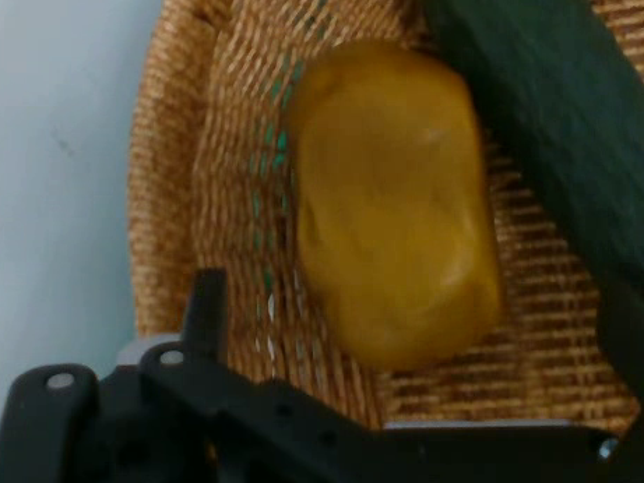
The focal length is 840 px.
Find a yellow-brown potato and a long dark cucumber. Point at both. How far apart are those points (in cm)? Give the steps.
Yellow-brown potato: pixel (396, 204), depth: about 21.0 cm
Long dark cucumber: pixel (565, 84), depth: about 20.9 cm
Offset in the image plane: about 5.1 cm
Depth offset = 21.0 - 20.9 = 0.1 cm
Straight-line distance = sqrt(offset in the image plane^2 + depth offset^2) = sqrt(5.1^2 + 0.1^2) = 5.1 cm
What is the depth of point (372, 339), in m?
0.213
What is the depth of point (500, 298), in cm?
21.3
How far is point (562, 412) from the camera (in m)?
0.235
